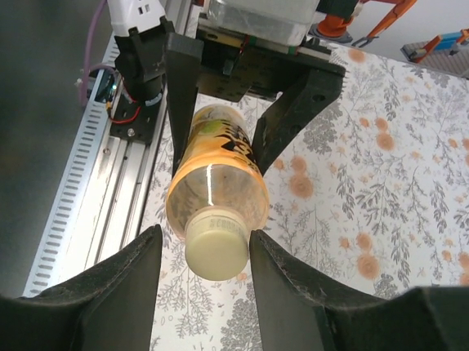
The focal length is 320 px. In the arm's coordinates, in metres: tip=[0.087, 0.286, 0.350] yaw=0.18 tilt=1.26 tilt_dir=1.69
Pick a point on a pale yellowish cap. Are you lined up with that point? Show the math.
Pale yellowish cap: at (218, 245)
Going straight down, the gripper lands at: (205, 235)
Offset right in the picture: about 0.005 m
Offset up in the picture: about -0.006 m
Picture right, in the arm's axes = (cos(yaw), sin(yaw)) = (cos(0.18), sin(0.18)) = (0.984, 0.179)
Picture up, in the arm's axes = (-sin(yaw), cos(yaw)) = (-0.179, 0.984)
Move = offset right * picture right + offset up * picture up = 0.005 * (0.984, 0.179) + (-0.006) * (-0.179, 0.984) = (0.006, -0.005) m
Goal = tip + move = (0.087, 0.286) + (0.006, -0.005) = (0.093, 0.281) m
Length of the move = sqrt(0.006^2 + (-0.005)^2) = 0.008 m
Lined up (within 0.02 m)? 0.008 < 0.02, so yes
